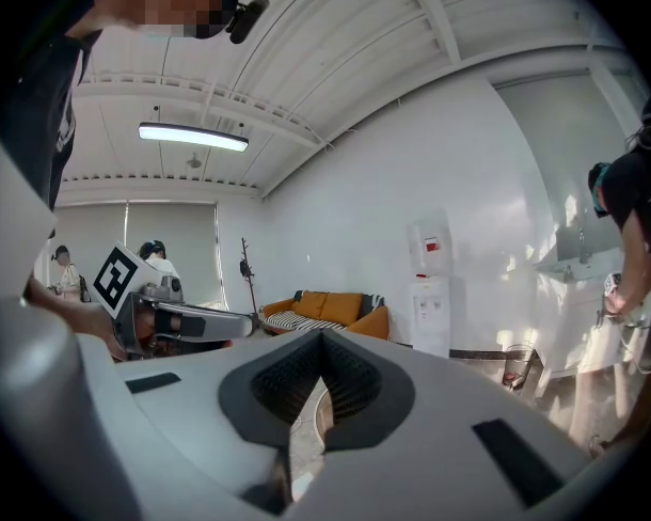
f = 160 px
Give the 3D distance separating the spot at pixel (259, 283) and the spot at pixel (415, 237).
2.96 metres
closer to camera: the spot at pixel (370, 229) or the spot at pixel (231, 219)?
the spot at pixel (370, 229)
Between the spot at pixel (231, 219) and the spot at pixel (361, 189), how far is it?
2.61 metres
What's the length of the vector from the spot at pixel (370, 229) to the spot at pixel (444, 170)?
0.96 metres
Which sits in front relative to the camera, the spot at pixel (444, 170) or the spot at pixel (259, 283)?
the spot at pixel (444, 170)
